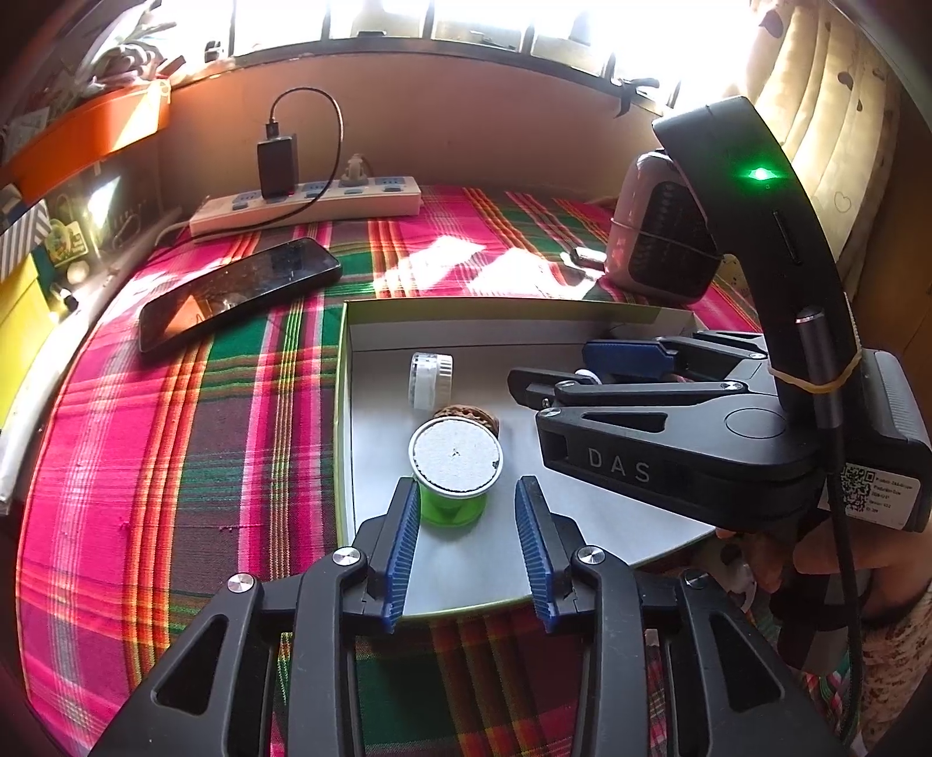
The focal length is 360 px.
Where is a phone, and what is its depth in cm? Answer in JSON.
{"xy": [276, 274], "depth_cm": 22.3}
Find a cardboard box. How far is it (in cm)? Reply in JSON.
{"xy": [470, 569], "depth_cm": 12.9}
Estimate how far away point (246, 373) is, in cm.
17.6
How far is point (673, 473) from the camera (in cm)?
7.3
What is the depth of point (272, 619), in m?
0.06
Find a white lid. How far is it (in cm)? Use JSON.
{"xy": [454, 456], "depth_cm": 12.5}
